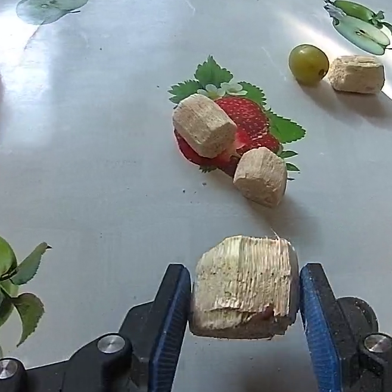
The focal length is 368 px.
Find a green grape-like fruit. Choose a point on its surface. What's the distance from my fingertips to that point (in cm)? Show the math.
Where the fingertips would meet: at (242, 274), depth: about 13.1 cm
Green grape-like fruit: at (308, 63), depth: about 22.7 cm
Ahead = object depth - fingertip depth = 22.7 - 13.1 = 9.6 cm
Right of the fingertips: about 4.2 cm
Down from the fingertips: about -11.0 cm
Straight-line distance = sqrt(ahead^2 + right^2 + down^2) = sqrt(9.6^2 + 4.2^2 + (-11.0)^2) = 15.2 cm
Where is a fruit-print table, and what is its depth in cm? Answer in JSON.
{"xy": [119, 122], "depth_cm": 19.1}
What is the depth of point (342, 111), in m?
0.23
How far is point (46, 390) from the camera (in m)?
0.07
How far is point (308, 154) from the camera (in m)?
0.21
